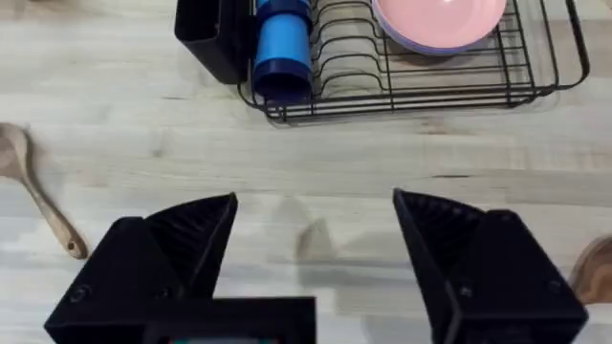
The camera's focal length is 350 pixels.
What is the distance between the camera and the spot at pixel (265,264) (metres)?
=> From the viewpoint of this photo, the spot at pixel (265,264) is 0.452 m away.
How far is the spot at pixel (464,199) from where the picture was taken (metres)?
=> The spot at pixel (464,199) has a depth from the camera of 0.458 m.
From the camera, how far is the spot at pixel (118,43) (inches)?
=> Seen from the camera, the spot at pixel (118,43) lies at a depth of 21.2 in.
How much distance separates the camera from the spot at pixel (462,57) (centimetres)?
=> The spot at pixel (462,57) lies at roughly 50.2 cm from the camera.
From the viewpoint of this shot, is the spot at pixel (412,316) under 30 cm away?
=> No.
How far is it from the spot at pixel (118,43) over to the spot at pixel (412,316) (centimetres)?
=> The spot at pixel (412,316) lies at a distance from the spot at pixel (118,43) of about 57.5 cm.
